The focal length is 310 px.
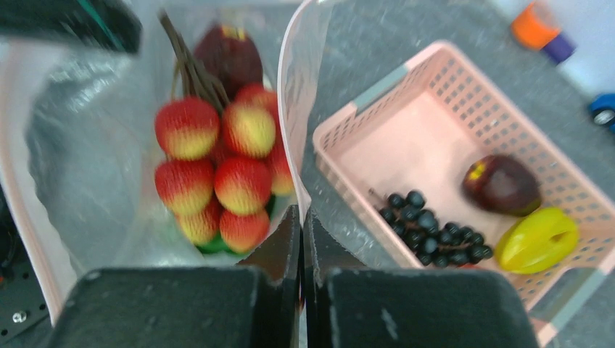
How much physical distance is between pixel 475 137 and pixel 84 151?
499 millimetres

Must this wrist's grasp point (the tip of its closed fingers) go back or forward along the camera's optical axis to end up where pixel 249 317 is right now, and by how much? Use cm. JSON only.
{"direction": "back", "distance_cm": 11.8}

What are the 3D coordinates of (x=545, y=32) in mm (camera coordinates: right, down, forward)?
(348, -207, 452)

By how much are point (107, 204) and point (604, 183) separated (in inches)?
25.60

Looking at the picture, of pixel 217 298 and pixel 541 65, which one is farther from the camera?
pixel 541 65

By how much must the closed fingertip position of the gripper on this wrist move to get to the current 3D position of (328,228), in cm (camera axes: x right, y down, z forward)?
(2.9, 4.8, 23.7)

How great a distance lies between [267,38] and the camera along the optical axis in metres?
0.445

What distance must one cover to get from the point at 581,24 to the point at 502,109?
0.241 metres

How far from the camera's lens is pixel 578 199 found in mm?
346

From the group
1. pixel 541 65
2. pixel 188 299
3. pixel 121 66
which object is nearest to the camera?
pixel 188 299

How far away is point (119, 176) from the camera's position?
38.5 centimetres

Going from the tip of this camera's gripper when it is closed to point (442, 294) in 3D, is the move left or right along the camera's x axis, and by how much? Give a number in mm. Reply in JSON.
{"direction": "right", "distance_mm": 16}

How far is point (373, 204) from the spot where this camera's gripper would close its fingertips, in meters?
0.257

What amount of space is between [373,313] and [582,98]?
1.969 feet

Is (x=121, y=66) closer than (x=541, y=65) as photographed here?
Yes

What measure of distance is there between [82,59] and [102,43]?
38.8 cm

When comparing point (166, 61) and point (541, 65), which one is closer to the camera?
point (166, 61)

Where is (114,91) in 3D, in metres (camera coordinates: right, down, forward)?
(-0.254, -0.111, 0.413)

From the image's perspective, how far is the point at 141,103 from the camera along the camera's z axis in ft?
1.350

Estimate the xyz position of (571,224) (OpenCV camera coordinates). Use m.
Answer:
(0.303, 0.056, 0.354)

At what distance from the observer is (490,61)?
465 millimetres

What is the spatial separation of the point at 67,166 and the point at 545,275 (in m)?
0.579

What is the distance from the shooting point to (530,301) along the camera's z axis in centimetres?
33.3

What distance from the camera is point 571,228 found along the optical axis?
0.351 m

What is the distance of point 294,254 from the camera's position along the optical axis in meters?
0.088

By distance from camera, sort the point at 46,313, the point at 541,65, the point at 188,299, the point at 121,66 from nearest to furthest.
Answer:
the point at 188,299
the point at 46,313
the point at 121,66
the point at 541,65

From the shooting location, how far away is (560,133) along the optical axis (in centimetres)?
44.2
